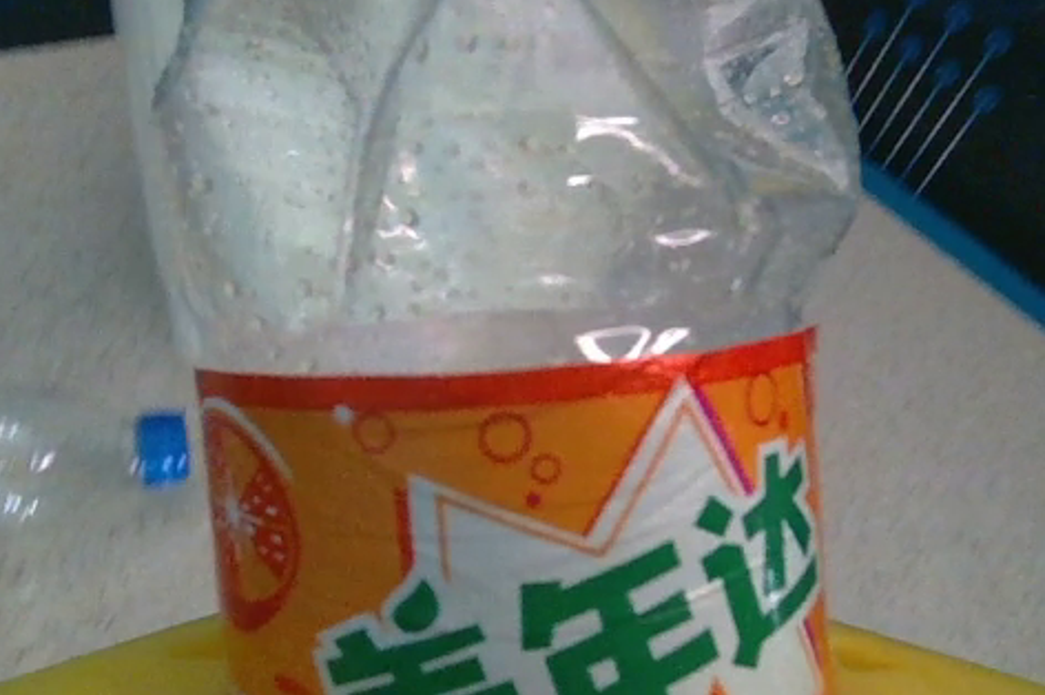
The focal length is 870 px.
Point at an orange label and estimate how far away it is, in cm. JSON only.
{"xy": [525, 596], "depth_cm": 5.0}
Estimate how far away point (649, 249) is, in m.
0.067
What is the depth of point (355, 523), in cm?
5.2
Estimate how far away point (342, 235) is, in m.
0.064
